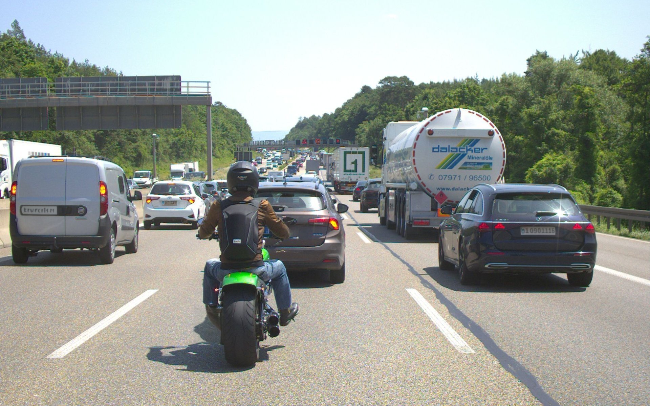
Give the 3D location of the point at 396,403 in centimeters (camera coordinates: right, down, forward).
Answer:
(50, 139, 792)

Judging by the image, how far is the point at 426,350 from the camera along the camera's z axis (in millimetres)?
10457

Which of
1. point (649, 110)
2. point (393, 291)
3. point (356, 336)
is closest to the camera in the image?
point (356, 336)

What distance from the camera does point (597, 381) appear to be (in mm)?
8844

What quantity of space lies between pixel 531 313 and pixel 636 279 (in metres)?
5.16

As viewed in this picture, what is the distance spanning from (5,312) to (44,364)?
378cm

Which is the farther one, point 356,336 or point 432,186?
point 432,186

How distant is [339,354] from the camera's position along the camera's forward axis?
1015cm

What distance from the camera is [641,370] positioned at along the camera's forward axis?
9616 millimetres

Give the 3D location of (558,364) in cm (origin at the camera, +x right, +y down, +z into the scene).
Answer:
(196, 137, 965)

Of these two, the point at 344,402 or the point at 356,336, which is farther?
the point at 356,336

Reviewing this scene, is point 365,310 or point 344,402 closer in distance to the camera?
point 344,402

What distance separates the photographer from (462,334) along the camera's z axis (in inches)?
451

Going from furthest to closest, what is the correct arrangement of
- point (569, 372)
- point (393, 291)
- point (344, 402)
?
point (393, 291)
point (569, 372)
point (344, 402)

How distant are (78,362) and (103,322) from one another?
9.12 feet

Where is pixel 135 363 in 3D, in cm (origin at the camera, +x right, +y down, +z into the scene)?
(-152, 133, 943)

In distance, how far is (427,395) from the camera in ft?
26.8

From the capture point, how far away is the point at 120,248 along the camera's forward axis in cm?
2034

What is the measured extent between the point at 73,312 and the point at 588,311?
597cm

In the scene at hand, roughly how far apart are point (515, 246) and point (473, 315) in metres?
2.67

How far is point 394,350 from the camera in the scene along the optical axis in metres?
10.5

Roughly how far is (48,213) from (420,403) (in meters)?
13.1

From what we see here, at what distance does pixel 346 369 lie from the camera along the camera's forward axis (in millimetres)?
9338
